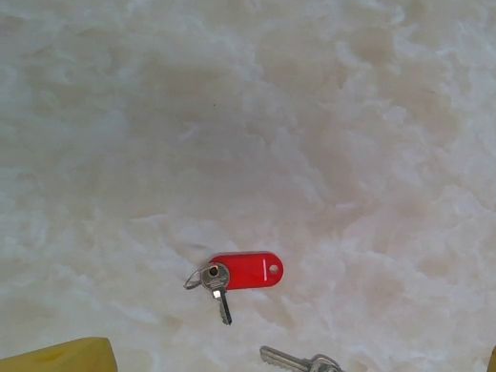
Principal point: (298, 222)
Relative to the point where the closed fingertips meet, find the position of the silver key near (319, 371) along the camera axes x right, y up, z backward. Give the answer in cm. [1.2, -6.0, -14.3]
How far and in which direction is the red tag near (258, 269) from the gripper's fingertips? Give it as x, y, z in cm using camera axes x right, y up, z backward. [-2.7, 0.4, -14.8]
